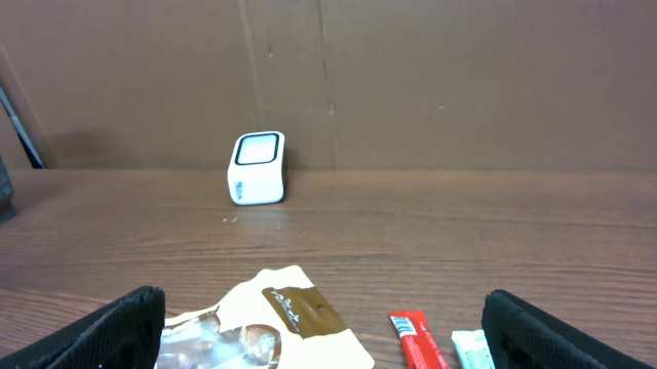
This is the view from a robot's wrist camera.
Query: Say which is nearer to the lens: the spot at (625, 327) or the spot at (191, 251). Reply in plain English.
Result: Comparing the spot at (625, 327) and the spot at (191, 251), the smaller distance from the camera belongs to the spot at (625, 327).
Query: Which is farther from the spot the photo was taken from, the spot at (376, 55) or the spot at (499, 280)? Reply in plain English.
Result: Ranking the spot at (376, 55) and the spot at (499, 280) by depth, the farther comes out as the spot at (376, 55).
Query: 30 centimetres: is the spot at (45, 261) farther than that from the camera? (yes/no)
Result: Yes.
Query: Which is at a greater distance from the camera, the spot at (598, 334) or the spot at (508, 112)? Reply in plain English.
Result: Of the spot at (598, 334) and the spot at (508, 112), the one sitting further away is the spot at (508, 112).
